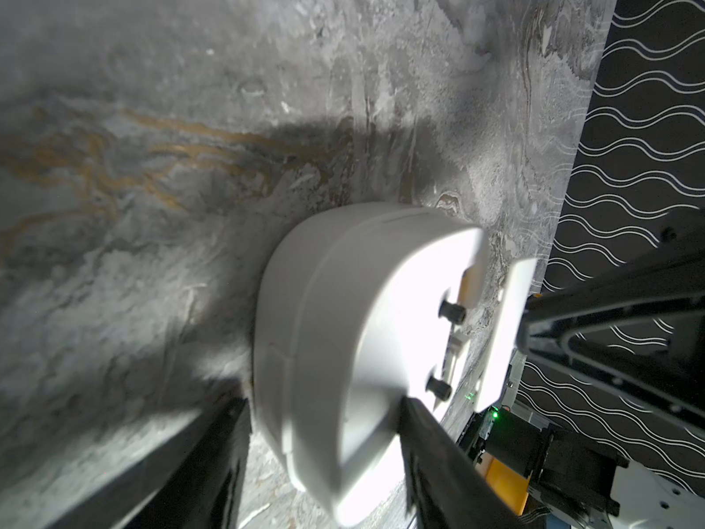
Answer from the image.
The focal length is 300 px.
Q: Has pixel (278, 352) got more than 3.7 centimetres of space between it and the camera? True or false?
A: true
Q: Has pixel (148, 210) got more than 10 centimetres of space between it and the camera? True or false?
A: false
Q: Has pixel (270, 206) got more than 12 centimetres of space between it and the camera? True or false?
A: false
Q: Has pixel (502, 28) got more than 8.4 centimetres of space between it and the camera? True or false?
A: true
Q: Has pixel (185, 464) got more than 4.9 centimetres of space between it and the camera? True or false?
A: true
